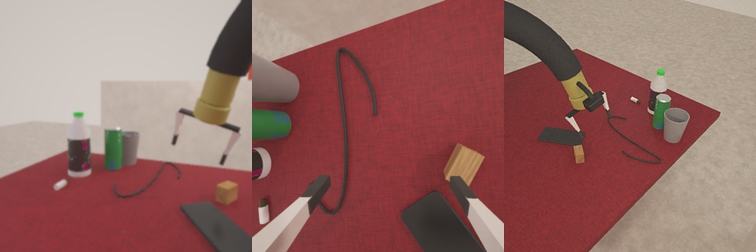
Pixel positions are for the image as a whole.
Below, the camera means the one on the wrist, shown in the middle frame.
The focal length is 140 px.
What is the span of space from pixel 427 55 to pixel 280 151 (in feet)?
1.103

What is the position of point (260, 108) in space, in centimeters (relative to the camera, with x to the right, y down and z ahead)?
(-25.2, -3.8, 34.6)

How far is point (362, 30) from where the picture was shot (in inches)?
9.92

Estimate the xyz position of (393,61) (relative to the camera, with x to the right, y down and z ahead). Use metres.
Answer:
(0.026, -0.105, 0.231)

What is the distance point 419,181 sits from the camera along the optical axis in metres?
0.215

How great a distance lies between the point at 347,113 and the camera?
26.3cm

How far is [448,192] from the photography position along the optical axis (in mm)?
199

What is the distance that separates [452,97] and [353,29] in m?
0.714

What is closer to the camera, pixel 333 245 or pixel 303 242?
pixel 333 245

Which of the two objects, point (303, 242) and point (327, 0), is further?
point (327, 0)

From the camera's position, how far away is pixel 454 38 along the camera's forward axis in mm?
195

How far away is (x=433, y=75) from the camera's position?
20.6 centimetres

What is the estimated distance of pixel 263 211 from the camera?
325mm

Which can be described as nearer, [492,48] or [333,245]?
[492,48]

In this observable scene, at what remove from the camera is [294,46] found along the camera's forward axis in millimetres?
1195

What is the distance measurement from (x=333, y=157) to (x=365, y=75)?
15.7cm

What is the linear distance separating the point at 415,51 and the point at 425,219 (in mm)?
253
